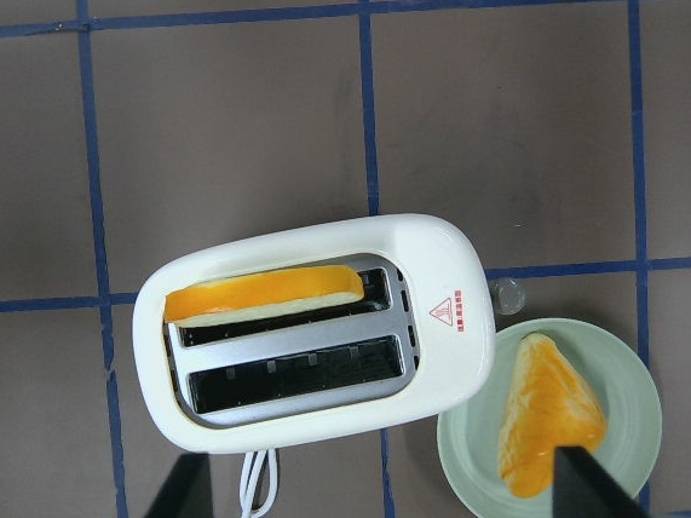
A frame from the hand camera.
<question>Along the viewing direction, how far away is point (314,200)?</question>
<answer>49.7 cm.</answer>
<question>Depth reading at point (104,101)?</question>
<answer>48.6 cm.</answer>
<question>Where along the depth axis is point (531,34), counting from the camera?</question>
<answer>49.4 cm.</answer>
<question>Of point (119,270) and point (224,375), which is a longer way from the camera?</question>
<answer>Point (119,270).</answer>
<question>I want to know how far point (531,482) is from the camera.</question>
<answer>48.4 cm.</answer>
